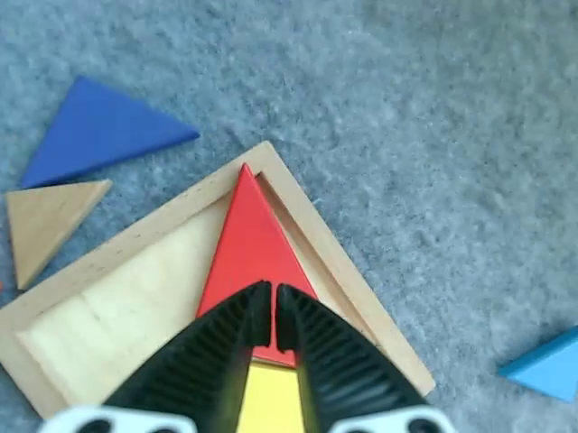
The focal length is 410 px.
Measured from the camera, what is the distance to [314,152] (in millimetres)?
171

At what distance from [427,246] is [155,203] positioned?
0.114m

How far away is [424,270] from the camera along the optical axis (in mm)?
176

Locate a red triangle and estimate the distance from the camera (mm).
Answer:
[248,244], 149 mm

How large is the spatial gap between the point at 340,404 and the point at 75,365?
0.112m

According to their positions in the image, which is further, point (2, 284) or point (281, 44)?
point (281, 44)

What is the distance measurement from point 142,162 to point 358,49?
104mm

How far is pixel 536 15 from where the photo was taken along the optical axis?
0.198 m

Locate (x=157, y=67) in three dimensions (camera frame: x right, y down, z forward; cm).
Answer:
(-5.6, -5.9, 16.2)

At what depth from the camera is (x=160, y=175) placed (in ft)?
0.522

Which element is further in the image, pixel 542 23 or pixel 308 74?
pixel 542 23

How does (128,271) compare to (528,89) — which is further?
(528,89)

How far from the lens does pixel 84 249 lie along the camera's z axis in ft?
0.501

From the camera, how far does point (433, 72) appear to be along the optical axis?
7.30 inches

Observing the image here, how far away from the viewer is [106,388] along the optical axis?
14.8 cm

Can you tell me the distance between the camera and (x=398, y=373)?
87 mm

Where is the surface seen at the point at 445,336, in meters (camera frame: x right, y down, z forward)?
(0.063, 0.051, 0.175)

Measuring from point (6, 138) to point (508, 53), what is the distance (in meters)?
0.217
